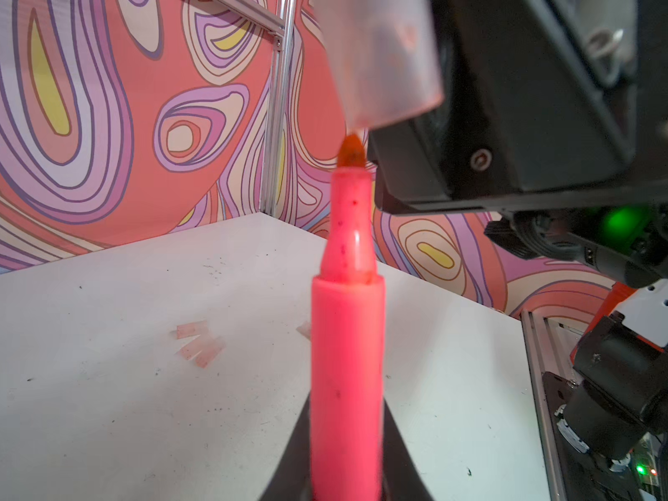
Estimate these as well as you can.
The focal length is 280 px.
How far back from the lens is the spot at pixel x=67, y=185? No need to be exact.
Around 47 centimeters.
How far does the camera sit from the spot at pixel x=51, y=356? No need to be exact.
Around 31 centimeters.
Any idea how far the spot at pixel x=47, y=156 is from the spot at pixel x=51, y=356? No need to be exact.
Around 31 centimeters.
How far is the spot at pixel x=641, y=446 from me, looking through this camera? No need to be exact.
Around 33 centimeters.
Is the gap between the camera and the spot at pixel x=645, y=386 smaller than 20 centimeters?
No.
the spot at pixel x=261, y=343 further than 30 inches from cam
No.
